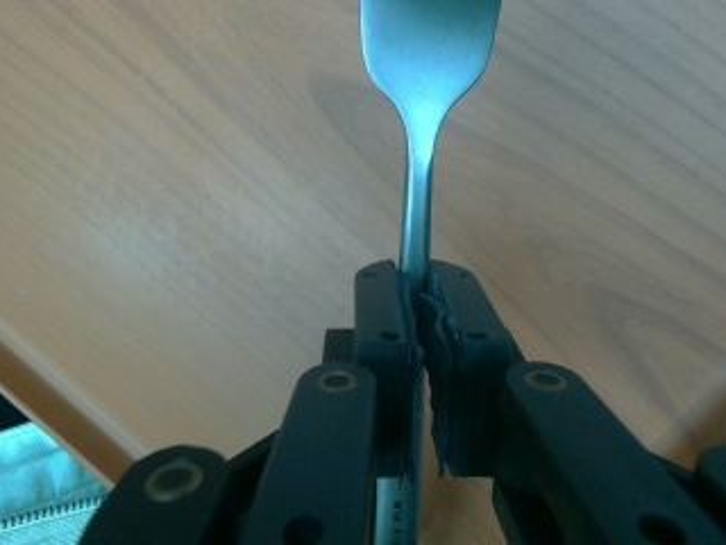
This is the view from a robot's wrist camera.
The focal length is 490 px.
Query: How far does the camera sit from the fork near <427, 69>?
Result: 0.086 metres
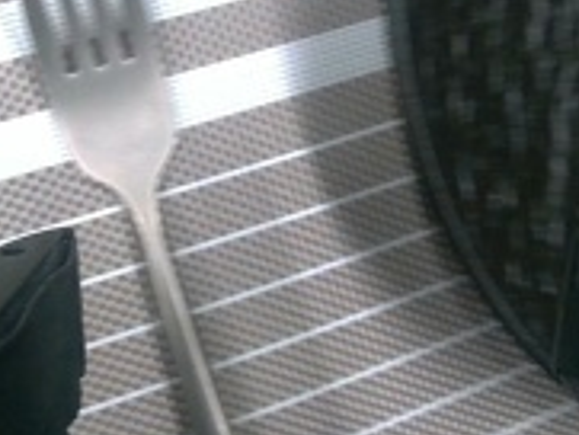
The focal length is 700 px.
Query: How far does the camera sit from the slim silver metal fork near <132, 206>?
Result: 0.144 metres
